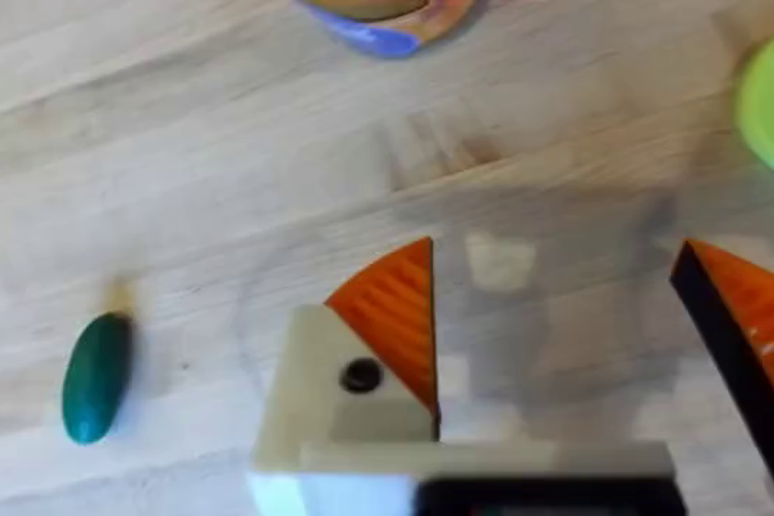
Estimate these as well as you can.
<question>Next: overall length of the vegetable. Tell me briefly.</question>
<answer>Best guess, 113 mm.</answer>
